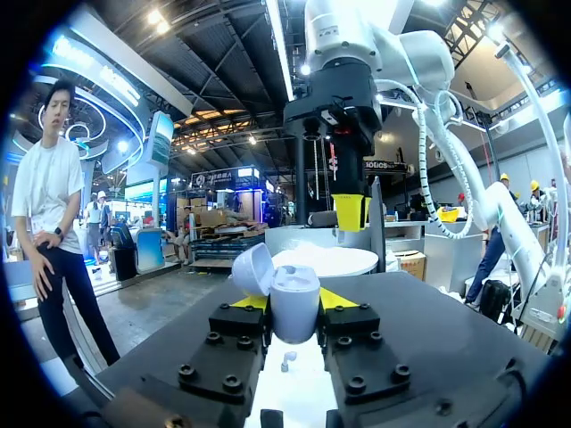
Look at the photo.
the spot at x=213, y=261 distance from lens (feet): 9
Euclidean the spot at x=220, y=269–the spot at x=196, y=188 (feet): 12
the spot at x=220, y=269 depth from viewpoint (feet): 9
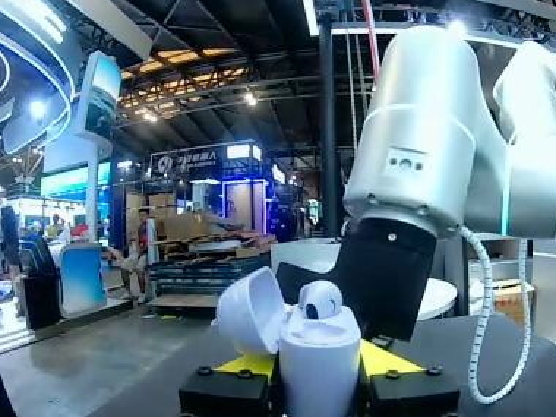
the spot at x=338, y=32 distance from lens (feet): 9
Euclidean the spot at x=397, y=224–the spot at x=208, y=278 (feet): 10
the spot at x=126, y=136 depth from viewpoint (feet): 20
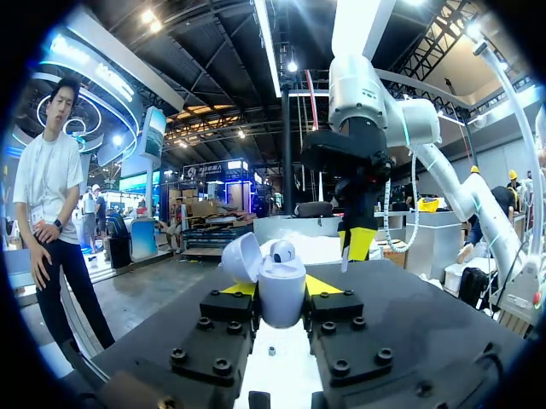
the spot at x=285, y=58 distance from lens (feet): 8
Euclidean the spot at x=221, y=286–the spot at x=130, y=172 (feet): 15
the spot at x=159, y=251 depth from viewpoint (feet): 9
